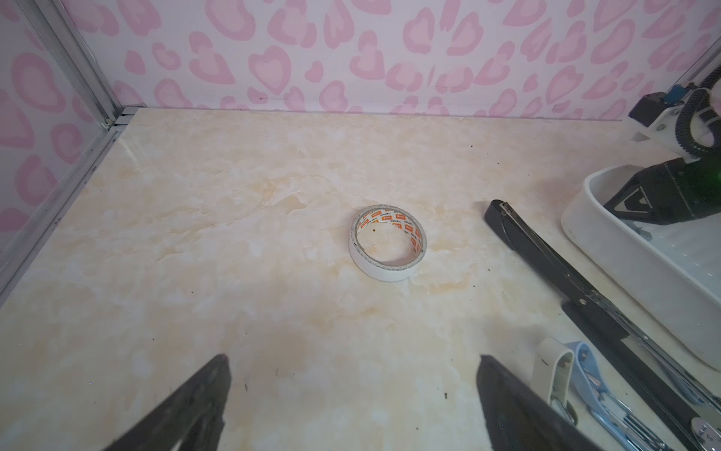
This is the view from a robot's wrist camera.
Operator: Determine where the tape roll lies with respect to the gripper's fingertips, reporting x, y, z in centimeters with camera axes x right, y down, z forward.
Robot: (3.7, -6.4, 23.4)
